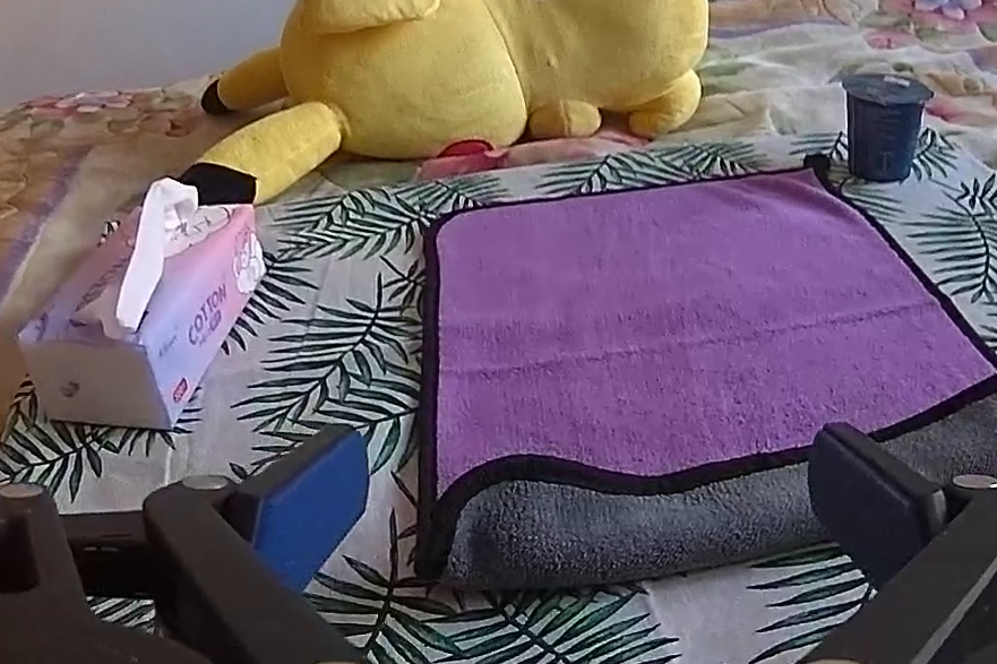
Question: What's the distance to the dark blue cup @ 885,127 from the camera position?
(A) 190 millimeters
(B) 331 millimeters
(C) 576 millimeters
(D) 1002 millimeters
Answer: (C)

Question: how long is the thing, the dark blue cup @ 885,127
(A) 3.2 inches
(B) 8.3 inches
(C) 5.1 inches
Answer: (A)

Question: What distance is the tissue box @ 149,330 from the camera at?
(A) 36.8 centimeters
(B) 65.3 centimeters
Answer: (A)

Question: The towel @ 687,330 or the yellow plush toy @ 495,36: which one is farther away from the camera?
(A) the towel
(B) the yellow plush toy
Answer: (B)

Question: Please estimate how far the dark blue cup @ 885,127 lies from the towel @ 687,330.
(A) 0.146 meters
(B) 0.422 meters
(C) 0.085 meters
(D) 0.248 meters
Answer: (D)

